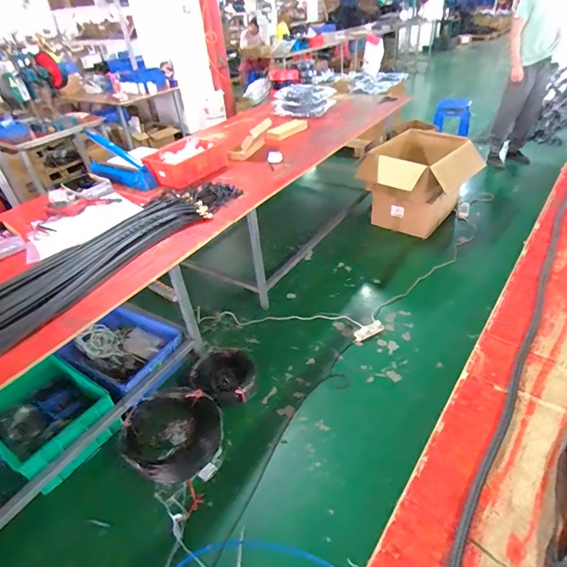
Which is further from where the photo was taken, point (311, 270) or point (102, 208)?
point (311, 270)

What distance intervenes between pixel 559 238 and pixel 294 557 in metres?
1.458

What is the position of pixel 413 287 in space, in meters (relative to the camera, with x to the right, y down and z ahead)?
(0.834, 0.029, 2.445)

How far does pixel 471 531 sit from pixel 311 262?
78.60 inches

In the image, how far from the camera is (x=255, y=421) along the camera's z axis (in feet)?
5.720

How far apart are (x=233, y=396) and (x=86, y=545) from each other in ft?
2.489

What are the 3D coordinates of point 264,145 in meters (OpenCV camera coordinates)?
(-0.117, -0.862, 2.403)

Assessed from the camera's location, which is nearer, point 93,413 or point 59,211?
point 93,413

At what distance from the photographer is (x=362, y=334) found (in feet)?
6.923

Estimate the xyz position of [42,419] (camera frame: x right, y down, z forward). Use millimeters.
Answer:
(-1085, 615, 1740)

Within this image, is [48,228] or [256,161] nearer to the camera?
[48,228]

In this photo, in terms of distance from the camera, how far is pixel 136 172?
215.0cm

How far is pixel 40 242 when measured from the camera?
1.884 metres

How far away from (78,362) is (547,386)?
183.1cm

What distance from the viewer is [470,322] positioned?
2104mm

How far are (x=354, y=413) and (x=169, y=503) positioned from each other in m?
0.839

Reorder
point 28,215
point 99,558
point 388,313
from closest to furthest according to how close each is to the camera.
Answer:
point 99,558 < point 28,215 < point 388,313

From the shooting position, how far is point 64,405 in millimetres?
1784

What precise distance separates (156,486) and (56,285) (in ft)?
2.855

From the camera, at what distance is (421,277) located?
253.0 cm

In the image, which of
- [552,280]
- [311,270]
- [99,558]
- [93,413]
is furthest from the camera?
[311,270]

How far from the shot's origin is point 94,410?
1.656 metres

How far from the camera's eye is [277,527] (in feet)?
4.470
